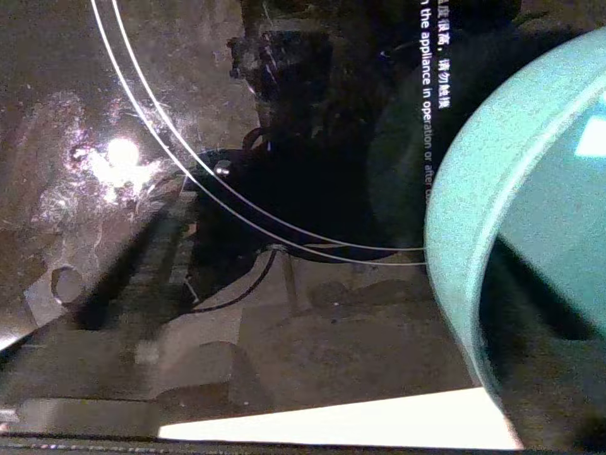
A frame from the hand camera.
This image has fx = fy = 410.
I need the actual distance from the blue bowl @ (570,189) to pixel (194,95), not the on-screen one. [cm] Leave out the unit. 12.2
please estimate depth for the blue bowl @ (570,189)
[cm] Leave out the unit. 13.7
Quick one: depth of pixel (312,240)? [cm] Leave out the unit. 14.0
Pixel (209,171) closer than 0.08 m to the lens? nope
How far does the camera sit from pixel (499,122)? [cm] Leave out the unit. 9.5
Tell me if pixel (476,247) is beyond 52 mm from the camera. yep
